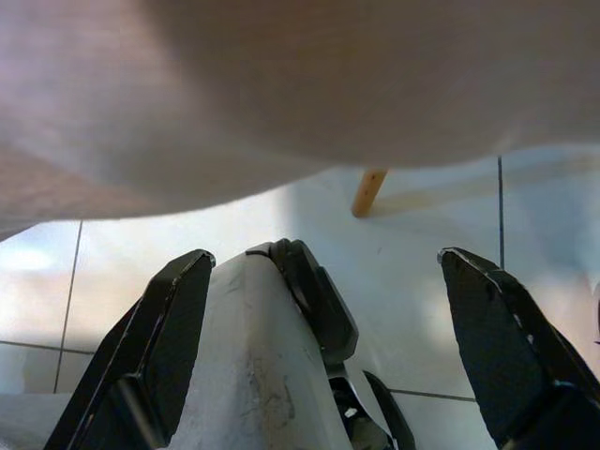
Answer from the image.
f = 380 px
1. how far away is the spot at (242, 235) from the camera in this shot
56.0 centimeters
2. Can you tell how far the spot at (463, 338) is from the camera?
9.8 centimeters
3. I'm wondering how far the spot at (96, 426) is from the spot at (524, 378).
7.7 centimeters
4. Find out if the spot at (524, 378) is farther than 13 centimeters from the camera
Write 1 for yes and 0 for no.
0
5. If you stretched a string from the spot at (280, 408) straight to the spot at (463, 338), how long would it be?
5.7 centimeters
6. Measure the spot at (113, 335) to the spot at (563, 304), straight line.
58.4 centimeters
